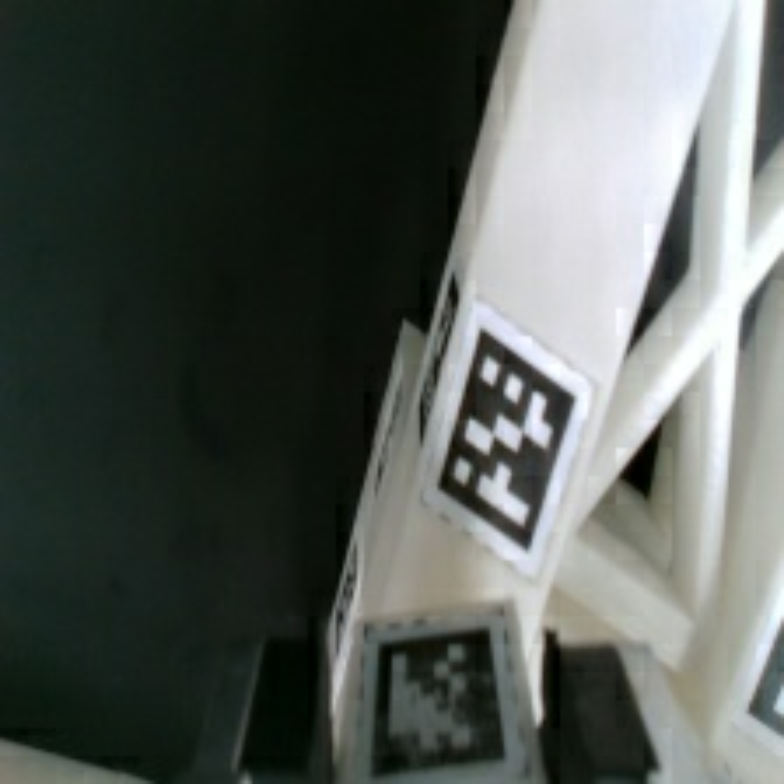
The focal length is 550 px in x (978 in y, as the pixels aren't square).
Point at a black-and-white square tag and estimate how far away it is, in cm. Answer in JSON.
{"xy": [512, 411], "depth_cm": 11.0}
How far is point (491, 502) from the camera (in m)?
0.113
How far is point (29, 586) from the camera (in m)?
0.225
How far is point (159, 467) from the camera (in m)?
0.216
